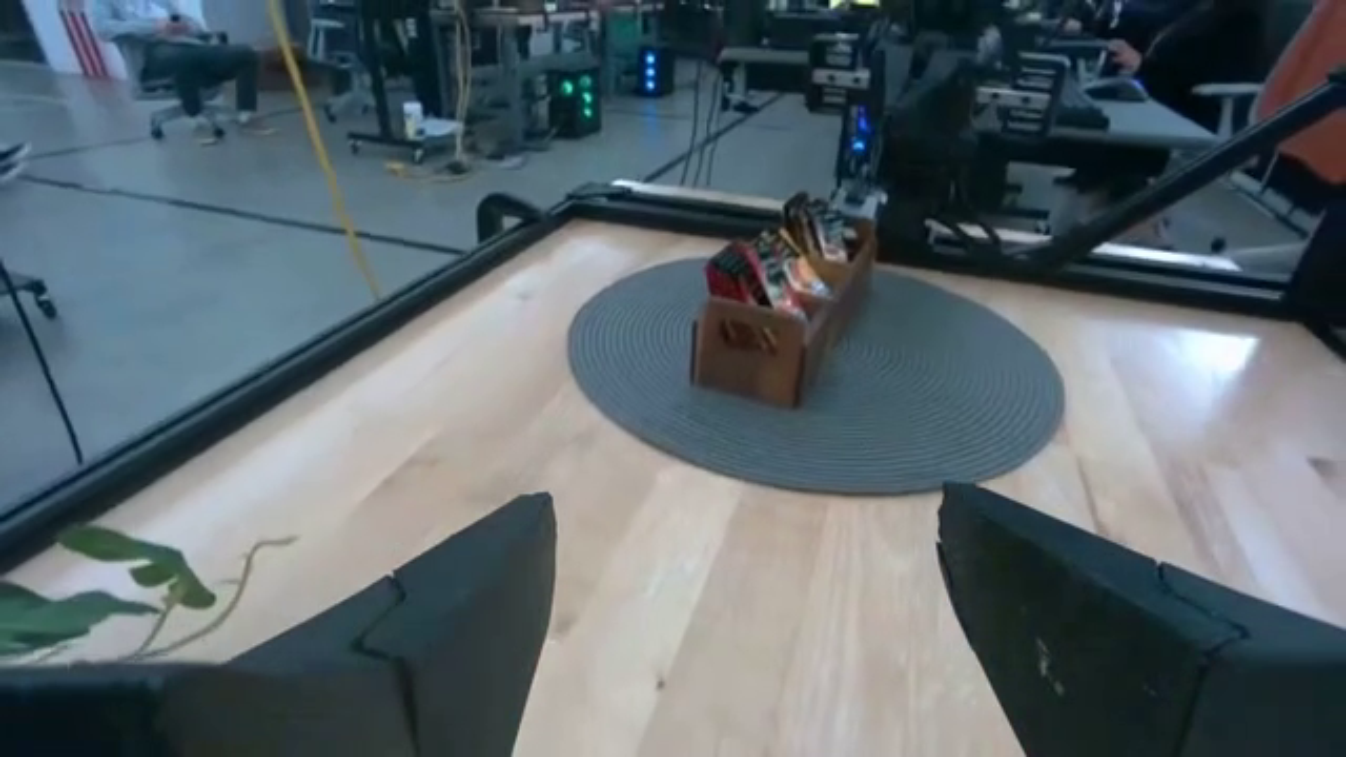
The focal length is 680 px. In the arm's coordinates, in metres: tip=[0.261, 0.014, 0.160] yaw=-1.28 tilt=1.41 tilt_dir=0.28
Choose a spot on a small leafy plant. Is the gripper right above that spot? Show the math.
Small leafy plant: at (45, 623)
Where the gripper would land: below the picture
Offset right in the picture ≈ -0.183 m
Offset up in the picture ≈ 0.044 m
Picture right, in the arm's axes = (cos(yaw), sin(yaw)) = (cos(-1.28), sin(-1.28)) = (0.287, -0.958)
Picture up, in the arm's axes = (-sin(yaw), cos(yaw)) = (0.958, 0.287)
Move = offset right · picture right + offset up · picture up = -0.183 · (0.287, -0.958) + 0.044 · (0.958, 0.287) = (-0.010, 0.188) m
Target = tip + move = (0.261, 0.014) + (-0.010, 0.188) = (0.251, 0.202) m
Length of the move = √((-0.010)² + 0.188²) = 0.188 m
Lined up (within 0.02 m)? 0.188 ≥ 0.02, so no
